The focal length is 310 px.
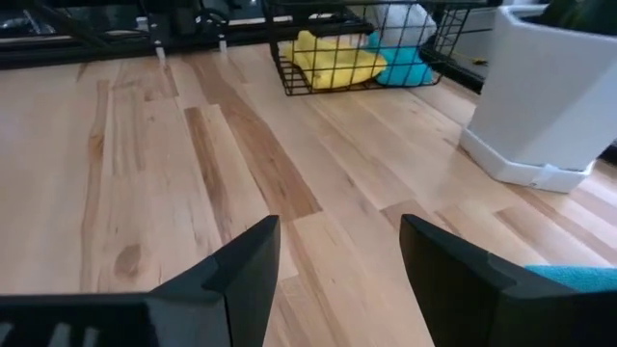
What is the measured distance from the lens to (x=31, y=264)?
22.1cm

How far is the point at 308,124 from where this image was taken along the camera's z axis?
1.263 feet

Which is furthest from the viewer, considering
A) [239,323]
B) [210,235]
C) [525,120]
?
[525,120]

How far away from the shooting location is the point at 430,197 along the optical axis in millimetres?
292

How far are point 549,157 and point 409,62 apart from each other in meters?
0.24

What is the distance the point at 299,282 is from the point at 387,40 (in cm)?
37.9

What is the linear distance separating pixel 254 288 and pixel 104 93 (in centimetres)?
47.1

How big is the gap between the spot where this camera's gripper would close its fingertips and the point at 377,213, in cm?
17.1

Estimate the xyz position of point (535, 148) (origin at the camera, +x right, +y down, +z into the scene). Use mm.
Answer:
(203, -23, 282)

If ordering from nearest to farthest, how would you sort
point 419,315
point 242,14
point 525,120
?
point 419,315
point 525,120
point 242,14

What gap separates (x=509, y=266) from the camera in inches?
2.66

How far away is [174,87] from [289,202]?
0.29 metres

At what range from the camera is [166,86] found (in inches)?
17.89

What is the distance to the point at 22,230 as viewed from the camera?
0.24 m

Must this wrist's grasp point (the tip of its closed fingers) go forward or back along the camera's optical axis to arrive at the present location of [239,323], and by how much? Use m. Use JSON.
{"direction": "back", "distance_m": 0.044}

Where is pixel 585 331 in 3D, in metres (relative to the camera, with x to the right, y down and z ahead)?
(0.037, 0.021, 0.042)

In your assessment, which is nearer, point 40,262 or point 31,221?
point 40,262

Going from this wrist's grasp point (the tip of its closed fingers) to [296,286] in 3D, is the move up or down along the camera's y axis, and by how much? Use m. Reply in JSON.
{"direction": "down", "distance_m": 0.059}

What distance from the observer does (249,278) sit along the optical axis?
71mm

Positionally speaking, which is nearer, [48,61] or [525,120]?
[525,120]

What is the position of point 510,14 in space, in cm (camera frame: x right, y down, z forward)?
(17.2, -13.9, 27.0)

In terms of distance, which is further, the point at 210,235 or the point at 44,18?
the point at 44,18

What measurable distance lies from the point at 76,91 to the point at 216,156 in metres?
0.27

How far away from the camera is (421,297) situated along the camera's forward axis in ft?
0.29

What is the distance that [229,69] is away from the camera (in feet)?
1.67

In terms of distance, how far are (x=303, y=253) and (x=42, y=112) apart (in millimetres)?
386

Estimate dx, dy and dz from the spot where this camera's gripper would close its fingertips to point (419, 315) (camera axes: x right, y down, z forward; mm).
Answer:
(59, 74, 94)
